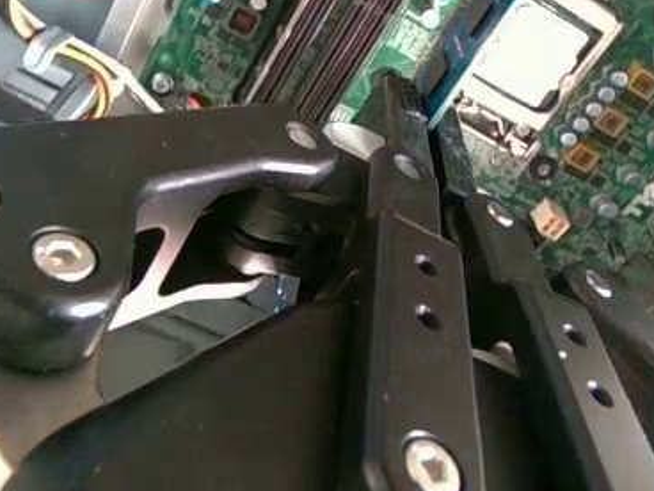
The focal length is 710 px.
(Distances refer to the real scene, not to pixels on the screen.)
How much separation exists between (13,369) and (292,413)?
0.094 feet

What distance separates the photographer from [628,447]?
8.0 centimetres

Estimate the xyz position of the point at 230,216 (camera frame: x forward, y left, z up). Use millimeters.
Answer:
(114, 15, 5)

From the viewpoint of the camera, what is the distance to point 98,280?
75 mm

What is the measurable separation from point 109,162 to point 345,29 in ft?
0.565

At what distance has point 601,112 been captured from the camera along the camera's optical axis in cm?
26.1

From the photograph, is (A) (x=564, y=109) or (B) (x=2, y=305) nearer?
(B) (x=2, y=305)

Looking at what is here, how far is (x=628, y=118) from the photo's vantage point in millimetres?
262

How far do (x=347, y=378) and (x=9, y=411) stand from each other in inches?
1.38

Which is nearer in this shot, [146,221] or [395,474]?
[395,474]

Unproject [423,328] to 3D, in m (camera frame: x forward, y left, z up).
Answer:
(0.086, -0.012, -0.010)

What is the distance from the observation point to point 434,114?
15.6 centimetres

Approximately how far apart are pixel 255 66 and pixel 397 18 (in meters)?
0.055

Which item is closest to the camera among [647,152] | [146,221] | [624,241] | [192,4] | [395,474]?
[395,474]

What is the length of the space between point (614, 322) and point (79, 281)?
0.264 feet

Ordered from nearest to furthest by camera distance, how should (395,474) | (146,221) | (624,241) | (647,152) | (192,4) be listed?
(395,474)
(146,221)
(192,4)
(647,152)
(624,241)

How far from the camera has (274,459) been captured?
7.1 cm

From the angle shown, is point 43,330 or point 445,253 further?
point 445,253

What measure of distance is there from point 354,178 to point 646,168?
0.664 feet

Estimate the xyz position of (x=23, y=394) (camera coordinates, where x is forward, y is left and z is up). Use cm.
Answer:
(7.2, 3.0, -1.4)

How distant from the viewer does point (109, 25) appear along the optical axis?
258mm

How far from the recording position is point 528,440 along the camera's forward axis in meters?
0.085

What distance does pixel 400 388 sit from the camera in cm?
7.5
